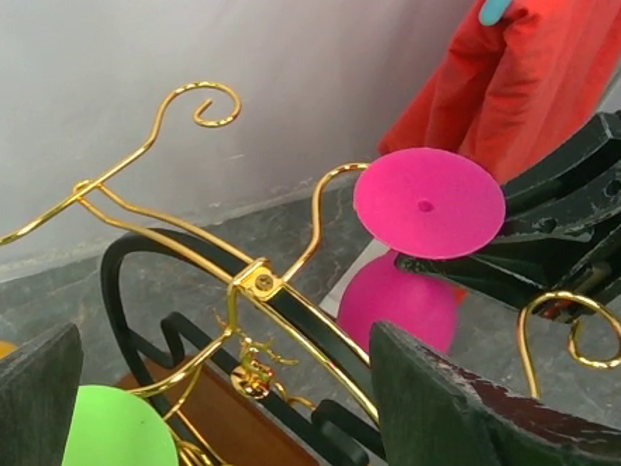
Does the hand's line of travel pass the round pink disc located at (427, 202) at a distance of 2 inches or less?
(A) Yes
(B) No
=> B
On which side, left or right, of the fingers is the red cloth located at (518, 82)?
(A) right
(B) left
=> A
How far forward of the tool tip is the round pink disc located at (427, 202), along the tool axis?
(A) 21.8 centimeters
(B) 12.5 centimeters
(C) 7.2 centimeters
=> B
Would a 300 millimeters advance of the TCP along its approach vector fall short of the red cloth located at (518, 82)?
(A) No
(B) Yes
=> A
